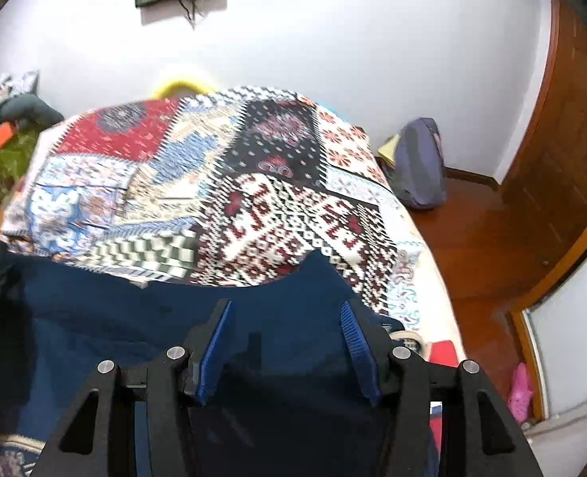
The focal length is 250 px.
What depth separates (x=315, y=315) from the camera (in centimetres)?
15.8

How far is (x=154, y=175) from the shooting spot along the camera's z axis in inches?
13.52

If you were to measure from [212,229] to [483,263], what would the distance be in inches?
48.32

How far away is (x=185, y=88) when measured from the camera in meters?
0.916

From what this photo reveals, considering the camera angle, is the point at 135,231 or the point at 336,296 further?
the point at 135,231

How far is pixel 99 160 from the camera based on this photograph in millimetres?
314

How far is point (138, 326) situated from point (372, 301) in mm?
243

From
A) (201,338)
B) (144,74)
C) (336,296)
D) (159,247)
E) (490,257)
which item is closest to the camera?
(201,338)

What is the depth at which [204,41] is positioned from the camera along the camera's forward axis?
775mm

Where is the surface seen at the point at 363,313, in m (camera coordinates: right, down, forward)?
(0.030, 0.031, 0.098)

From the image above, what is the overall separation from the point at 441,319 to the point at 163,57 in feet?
4.403

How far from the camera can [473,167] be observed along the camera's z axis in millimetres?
1338

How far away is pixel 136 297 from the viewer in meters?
0.169

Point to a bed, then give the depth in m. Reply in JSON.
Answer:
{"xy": [424, 260], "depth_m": 0.327}

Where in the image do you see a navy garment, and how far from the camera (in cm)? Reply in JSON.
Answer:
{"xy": [165, 316], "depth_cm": 16.6}

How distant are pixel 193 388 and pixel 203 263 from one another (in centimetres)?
20.9

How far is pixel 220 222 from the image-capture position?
0.268 m

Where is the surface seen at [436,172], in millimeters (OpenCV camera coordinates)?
(710, -330, 1045)
